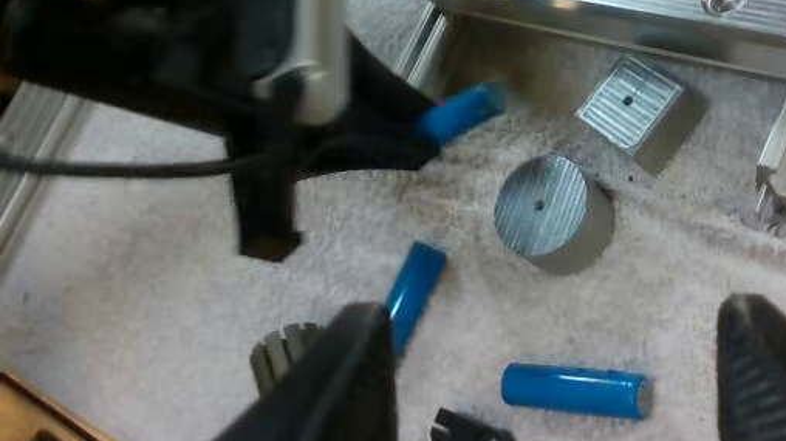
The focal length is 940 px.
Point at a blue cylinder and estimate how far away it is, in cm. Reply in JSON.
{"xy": [548, 387], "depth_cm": 40.5}
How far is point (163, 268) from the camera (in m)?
0.592
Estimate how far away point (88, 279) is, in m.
0.627
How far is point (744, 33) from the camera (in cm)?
38.3
